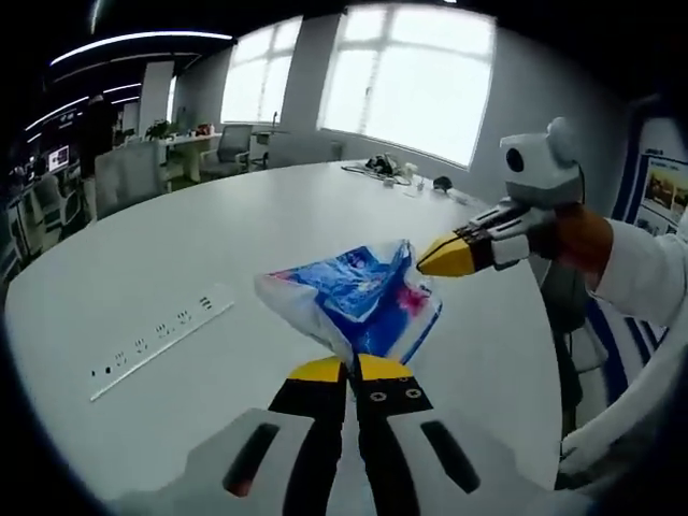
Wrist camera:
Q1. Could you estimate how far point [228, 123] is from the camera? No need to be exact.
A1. Approx. 3.06 meters

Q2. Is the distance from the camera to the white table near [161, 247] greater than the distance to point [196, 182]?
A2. No

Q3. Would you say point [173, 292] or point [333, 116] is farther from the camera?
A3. Point [333, 116]

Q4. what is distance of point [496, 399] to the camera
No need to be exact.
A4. Approx. 0.22 meters

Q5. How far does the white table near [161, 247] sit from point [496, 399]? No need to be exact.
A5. Approx. 0.65 meters

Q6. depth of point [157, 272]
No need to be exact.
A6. Approx. 0.29 meters

